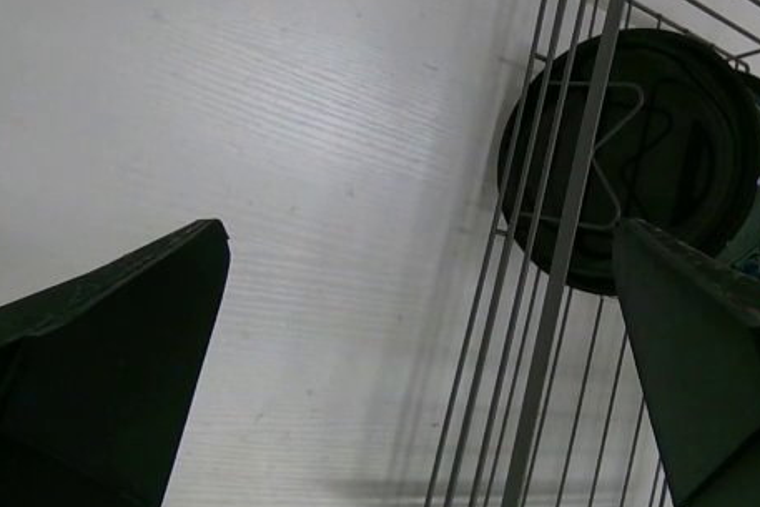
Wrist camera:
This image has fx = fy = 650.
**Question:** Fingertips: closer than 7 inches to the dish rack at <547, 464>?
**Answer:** nope

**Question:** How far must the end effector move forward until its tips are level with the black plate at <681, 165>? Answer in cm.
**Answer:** about 13.2 centimeters

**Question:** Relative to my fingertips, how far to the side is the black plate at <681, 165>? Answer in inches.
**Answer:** 5.2 inches to the right

